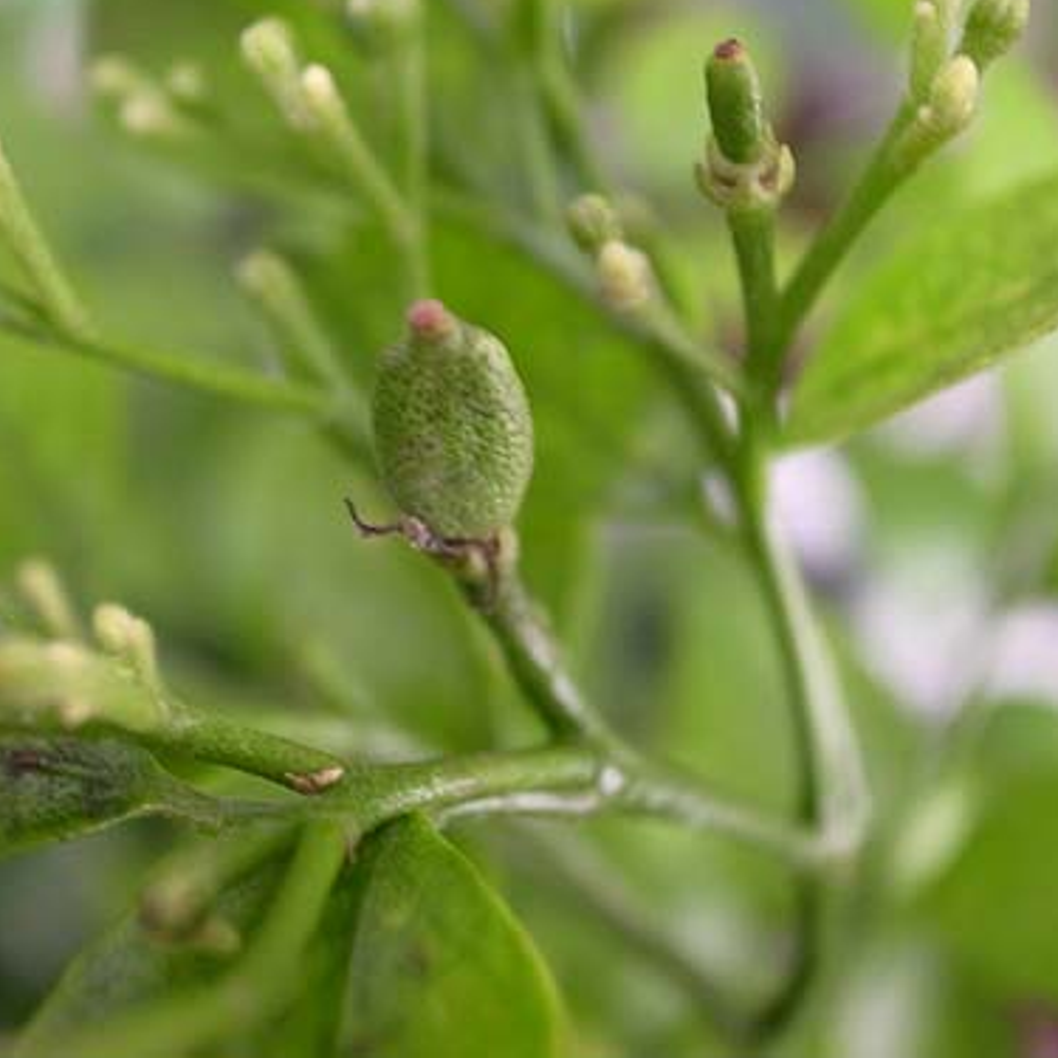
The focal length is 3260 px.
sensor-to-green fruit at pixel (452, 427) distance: 11.5 centimeters.
